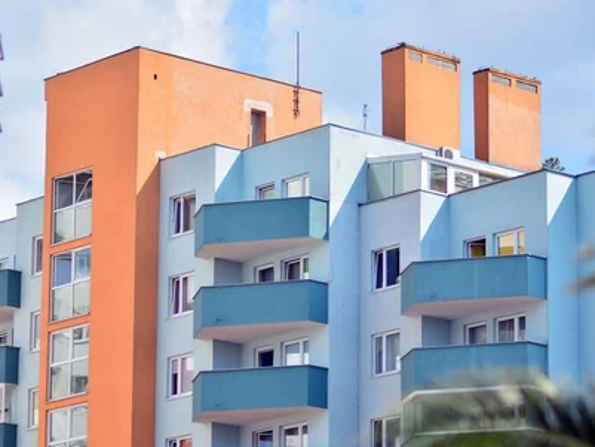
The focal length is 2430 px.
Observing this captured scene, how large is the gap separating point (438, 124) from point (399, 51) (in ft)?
8.32

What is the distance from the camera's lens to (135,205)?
6704cm

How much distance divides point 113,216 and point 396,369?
1047 centimetres

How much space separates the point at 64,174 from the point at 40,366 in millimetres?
5659

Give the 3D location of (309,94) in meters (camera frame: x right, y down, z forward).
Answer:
(0.35, -3.79, 71.53)

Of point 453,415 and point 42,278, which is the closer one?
point 453,415

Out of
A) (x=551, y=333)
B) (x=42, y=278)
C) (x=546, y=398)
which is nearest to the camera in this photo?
(x=546, y=398)

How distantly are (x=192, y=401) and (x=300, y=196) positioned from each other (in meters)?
6.31

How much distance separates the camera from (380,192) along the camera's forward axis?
64.2 metres

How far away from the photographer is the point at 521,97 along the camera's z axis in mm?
70921

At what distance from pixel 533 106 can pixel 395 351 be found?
469 inches

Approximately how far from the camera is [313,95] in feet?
235

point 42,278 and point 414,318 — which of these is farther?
point 42,278

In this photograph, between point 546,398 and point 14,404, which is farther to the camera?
point 14,404

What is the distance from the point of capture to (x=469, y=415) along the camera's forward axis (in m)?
18.6

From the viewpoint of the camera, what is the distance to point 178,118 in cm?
6788

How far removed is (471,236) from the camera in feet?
200

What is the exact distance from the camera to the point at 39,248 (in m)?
74.0

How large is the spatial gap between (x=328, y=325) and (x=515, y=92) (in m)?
11.7

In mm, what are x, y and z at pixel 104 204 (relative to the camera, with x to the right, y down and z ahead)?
(-5415, -542, 68204)

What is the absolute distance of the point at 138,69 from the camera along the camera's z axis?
67039mm

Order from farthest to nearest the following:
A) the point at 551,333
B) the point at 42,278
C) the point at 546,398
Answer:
the point at 42,278, the point at 551,333, the point at 546,398

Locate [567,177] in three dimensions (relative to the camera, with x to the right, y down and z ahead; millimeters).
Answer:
(6551, -1116, 59201)
